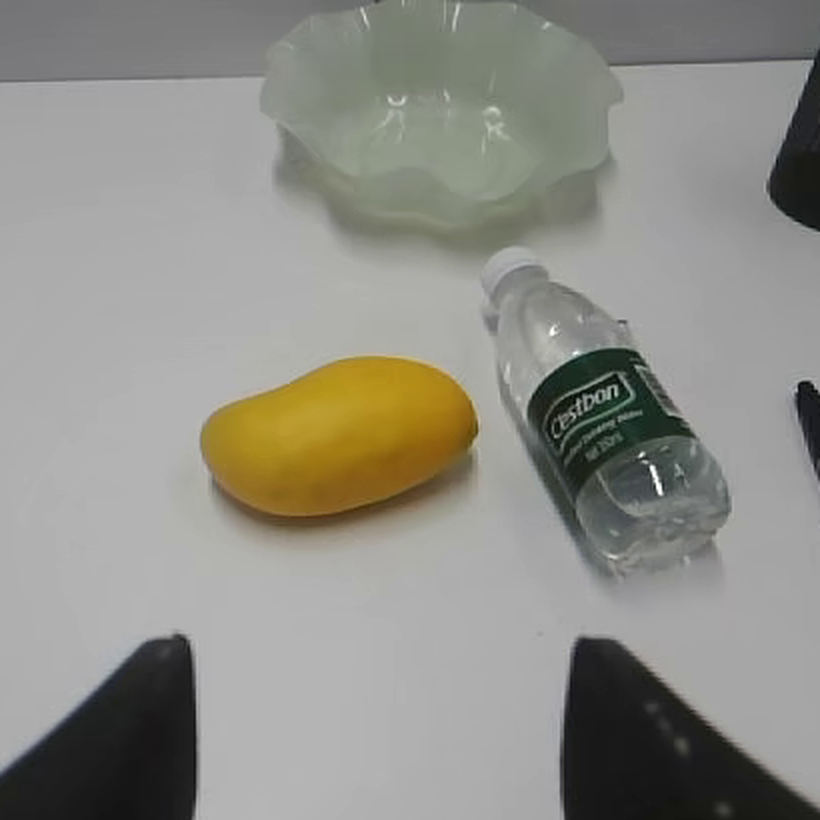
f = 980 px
For this image, determine the depth of the mango located at (339, 433).
[1] 80.6 cm
[2] 161.8 cm
[3] 40.2 cm
3
Test item: indicate whether the mango located at (339, 433) is located left or right of the gripper.
[1] right
[2] left
2
